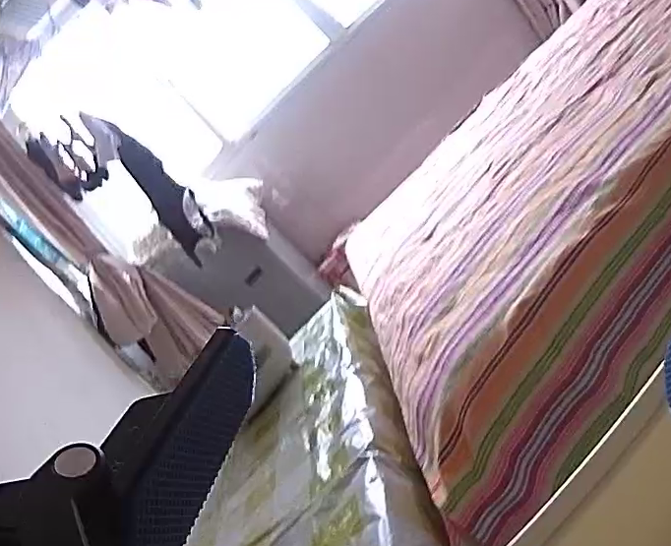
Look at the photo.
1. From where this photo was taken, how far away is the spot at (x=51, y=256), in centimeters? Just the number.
195.3
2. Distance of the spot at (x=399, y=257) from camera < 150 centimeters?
yes
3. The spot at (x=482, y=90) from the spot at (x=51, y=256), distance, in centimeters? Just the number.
215.5
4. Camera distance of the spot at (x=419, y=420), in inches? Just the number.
20.0
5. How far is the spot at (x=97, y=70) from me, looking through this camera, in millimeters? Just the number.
2835
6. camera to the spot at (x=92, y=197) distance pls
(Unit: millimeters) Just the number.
2388
